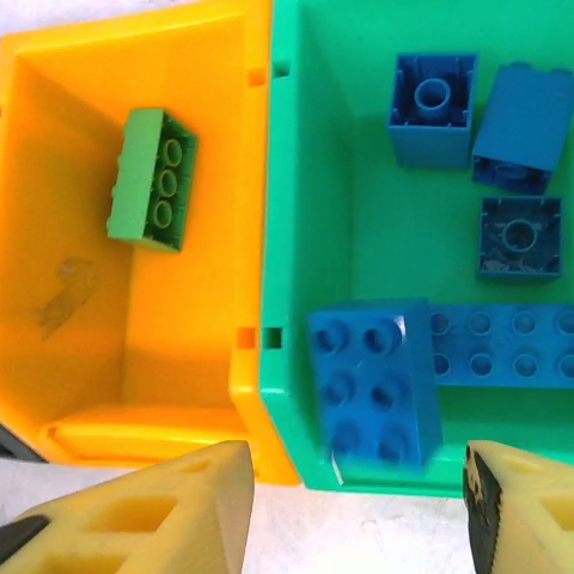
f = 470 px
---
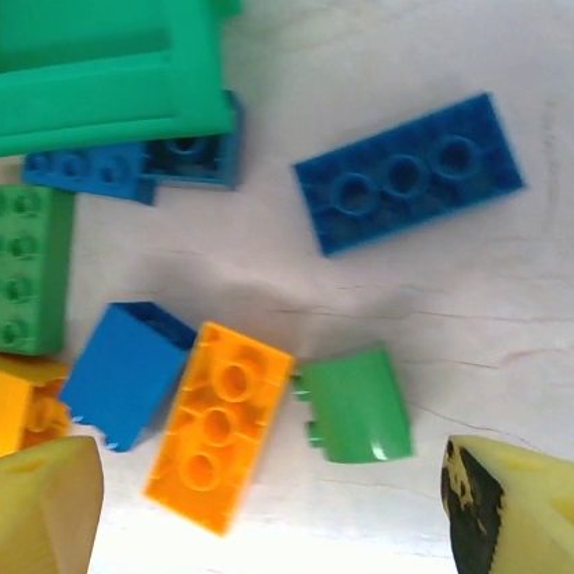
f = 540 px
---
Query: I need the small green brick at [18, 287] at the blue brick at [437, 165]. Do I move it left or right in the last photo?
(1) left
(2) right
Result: 2
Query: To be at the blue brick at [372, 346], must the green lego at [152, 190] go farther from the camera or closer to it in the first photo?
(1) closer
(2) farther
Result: 1
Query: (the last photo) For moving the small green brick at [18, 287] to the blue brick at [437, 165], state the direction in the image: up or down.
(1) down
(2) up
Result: 2
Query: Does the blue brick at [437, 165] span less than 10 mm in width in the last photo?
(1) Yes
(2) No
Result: 2
